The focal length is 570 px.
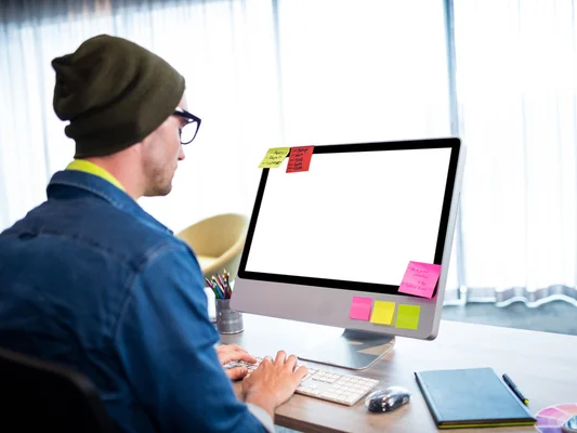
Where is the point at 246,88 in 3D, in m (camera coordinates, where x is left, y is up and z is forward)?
(0.33, 1.02, 4.50)

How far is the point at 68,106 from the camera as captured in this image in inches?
38.2

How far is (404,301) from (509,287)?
10.1 feet

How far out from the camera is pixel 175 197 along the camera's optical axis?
4849 mm

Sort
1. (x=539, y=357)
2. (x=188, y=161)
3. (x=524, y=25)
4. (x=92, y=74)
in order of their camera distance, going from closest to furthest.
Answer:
1. (x=92, y=74)
2. (x=539, y=357)
3. (x=524, y=25)
4. (x=188, y=161)

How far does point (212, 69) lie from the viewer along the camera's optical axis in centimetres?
459

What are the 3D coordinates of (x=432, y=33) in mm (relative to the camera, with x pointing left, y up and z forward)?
(-1000, 1274, 3940)

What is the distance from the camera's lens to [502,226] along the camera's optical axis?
3932mm

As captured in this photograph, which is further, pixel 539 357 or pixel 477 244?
pixel 477 244

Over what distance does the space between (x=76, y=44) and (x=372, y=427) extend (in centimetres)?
499

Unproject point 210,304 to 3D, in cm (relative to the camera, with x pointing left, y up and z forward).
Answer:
(26, -30, 190)

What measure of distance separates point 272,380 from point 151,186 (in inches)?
17.6

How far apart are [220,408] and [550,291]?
369cm

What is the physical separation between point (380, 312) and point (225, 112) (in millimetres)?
3577

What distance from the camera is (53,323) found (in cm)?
74

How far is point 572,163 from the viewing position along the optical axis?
12.4 ft

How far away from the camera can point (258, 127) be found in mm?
4499

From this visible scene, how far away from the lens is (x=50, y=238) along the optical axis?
803 millimetres

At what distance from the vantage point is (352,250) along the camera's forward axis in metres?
1.31

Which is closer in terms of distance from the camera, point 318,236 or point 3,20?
point 318,236

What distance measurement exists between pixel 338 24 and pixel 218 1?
104cm

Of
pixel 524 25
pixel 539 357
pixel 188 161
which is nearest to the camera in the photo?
pixel 539 357
